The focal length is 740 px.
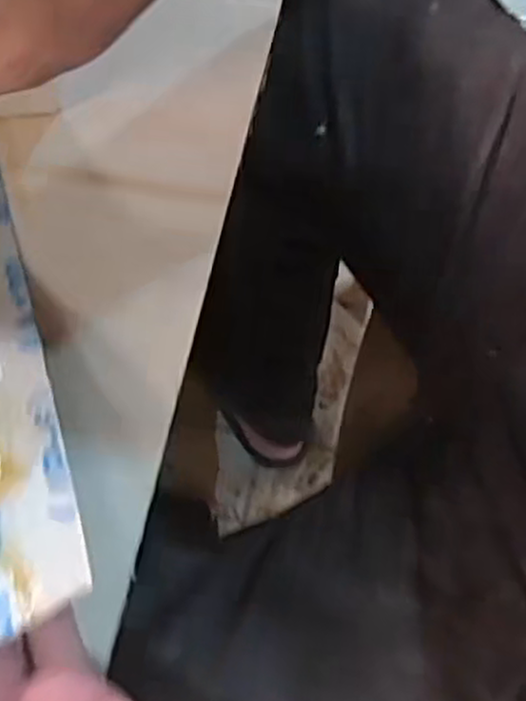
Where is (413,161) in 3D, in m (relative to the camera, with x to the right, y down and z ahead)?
(0.094, -0.121, 0.480)

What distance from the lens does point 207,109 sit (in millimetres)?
316

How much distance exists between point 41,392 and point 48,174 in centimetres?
9.9

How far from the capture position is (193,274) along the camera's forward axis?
0.955ft

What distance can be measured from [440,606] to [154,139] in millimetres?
242

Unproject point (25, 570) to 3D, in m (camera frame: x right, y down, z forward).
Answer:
(-0.073, 0.067, 0.226)

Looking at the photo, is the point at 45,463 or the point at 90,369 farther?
the point at 90,369

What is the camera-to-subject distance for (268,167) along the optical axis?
0.498 meters

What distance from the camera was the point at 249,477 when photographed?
0.807m

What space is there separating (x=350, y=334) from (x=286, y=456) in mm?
173

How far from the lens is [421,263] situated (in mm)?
497

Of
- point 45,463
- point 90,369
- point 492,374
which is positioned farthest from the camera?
point 492,374

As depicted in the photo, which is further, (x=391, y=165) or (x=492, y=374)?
(x=391, y=165)

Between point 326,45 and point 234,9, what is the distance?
148 millimetres

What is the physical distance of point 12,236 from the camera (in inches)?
11.34

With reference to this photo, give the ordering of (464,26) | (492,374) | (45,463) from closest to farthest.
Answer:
(45,463) < (492,374) < (464,26)

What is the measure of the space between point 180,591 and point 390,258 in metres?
0.261

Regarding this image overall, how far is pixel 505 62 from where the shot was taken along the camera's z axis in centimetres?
44.5

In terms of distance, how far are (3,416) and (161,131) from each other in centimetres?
13.8

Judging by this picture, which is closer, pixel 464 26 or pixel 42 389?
pixel 42 389

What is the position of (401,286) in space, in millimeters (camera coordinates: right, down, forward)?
(91, -44, 510)

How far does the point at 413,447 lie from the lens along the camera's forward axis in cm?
41.4

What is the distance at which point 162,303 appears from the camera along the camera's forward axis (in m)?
0.288
